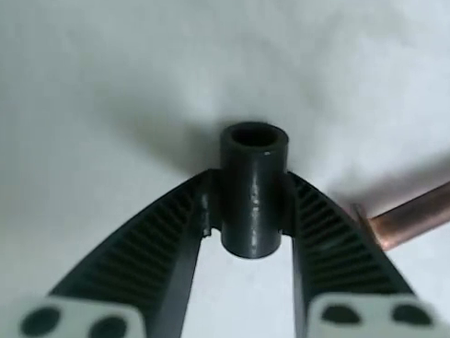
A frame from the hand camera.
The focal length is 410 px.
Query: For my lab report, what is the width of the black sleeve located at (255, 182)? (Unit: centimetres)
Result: About 1.7 cm across.
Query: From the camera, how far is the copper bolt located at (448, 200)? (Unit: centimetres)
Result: I'd say 10.8 cm.
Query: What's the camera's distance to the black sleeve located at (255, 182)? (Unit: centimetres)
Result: 10.8 cm, roughly.
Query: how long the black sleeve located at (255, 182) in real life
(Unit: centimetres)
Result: Somewhere around 4.0 cm.
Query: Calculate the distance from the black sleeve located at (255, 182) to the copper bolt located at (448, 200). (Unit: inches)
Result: roughly 2.0 in
